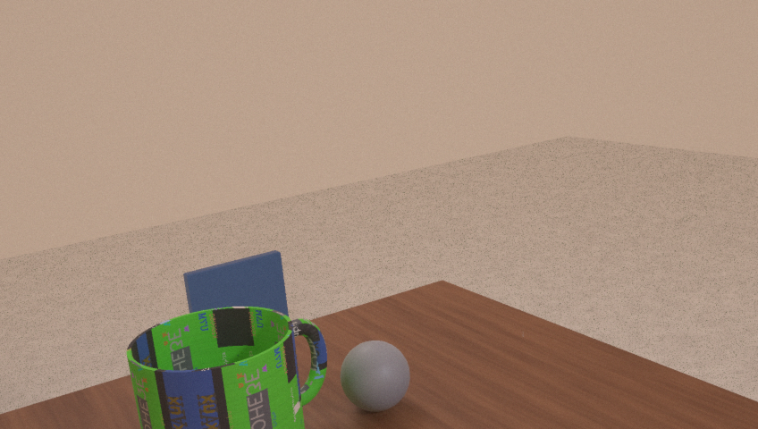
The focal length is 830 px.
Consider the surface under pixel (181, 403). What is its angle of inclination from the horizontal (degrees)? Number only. 89
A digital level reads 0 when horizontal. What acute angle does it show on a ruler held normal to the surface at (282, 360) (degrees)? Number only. 1
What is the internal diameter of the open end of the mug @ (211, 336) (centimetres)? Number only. 8.5
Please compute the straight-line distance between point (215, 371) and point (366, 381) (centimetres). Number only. 11.0
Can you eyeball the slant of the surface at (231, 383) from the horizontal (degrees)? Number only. 90
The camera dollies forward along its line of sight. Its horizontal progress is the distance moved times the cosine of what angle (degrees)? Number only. 14
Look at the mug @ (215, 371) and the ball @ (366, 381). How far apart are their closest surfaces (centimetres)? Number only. 0.9
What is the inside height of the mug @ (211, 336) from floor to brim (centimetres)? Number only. 7.1
